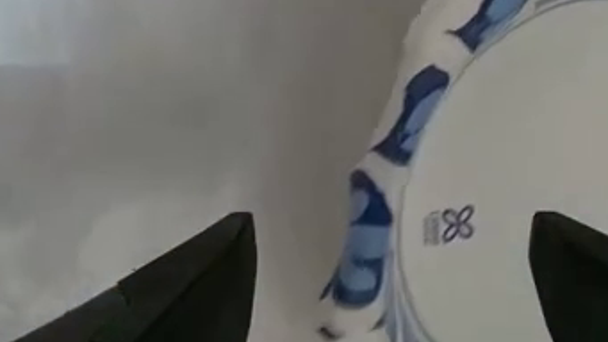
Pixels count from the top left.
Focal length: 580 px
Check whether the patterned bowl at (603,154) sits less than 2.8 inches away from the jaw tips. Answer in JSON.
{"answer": false}
